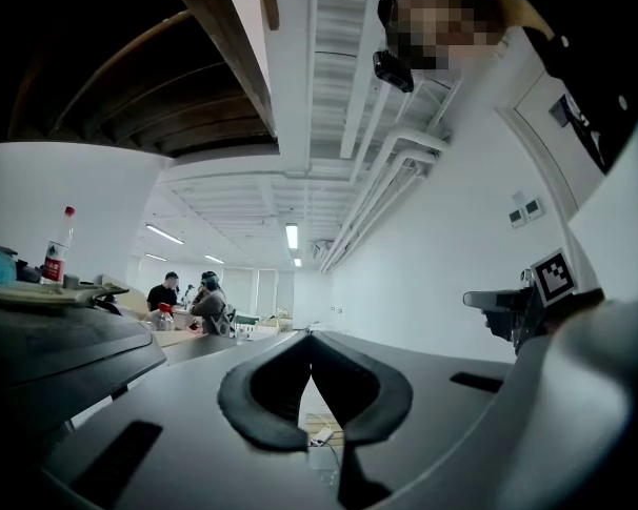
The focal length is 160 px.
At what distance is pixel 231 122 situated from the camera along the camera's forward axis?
2.904 feet

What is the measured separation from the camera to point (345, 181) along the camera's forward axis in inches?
58.23

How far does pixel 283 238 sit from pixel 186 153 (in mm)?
2385

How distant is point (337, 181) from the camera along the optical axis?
1.485 metres

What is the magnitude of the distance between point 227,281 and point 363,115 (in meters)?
5.567

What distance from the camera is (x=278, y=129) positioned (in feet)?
3.221

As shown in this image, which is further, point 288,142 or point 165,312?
point 288,142

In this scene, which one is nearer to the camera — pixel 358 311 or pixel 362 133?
pixel 362 133

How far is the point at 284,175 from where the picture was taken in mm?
1450

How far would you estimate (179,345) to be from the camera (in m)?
0.582

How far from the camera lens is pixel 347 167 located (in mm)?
1454

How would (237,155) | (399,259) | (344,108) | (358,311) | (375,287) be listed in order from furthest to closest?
(358,311), (375,287), (399,259), (237,155), (344,108)

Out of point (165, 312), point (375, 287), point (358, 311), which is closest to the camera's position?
point (165, 312)

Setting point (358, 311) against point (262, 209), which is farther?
point (358, 311)

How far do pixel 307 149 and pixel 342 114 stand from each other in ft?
1.442

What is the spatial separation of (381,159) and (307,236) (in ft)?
8.843

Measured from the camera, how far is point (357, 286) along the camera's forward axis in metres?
3.220

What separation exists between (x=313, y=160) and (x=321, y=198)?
3.103 ft

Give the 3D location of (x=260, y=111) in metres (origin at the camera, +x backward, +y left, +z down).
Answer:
(-0.672, 0.315, -0.809)

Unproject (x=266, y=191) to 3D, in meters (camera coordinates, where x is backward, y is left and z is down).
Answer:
(-1.844, 0.647, -0.797)

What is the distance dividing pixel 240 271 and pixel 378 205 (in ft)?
15.508

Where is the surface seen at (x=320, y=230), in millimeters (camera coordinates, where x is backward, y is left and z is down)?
(-3434, -36, -530)

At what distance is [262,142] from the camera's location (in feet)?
4.147
